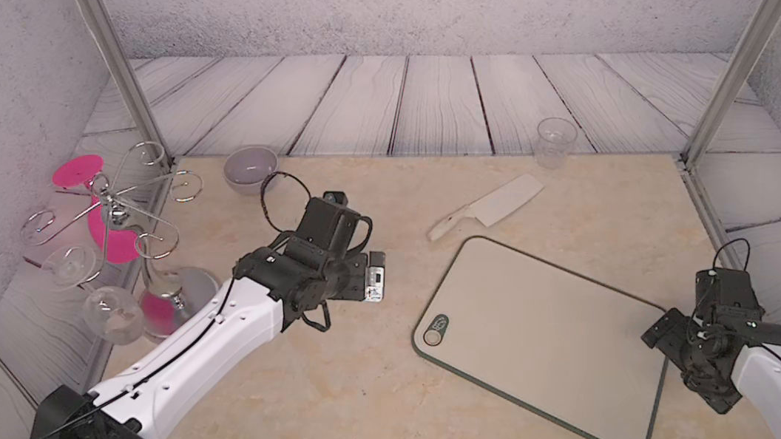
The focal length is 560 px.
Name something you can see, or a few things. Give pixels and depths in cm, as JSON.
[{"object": "white cleaver knife", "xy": [489, 208], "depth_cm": 114.3}, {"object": "beige cutting board green rim", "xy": [567, 347], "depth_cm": 93.9}, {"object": "metal glass holder stand", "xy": [124, 199], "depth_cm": 78.3}, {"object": "clear plastic cup", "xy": [555, 134], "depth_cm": 122.1}]
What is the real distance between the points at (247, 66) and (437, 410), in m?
0.729
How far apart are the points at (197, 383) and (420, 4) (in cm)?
75.7
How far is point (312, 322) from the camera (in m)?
0.672
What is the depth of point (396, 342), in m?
0.958
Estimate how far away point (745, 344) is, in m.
0.584
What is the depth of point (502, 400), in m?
0.887
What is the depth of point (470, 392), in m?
0.898
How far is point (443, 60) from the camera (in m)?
1.087
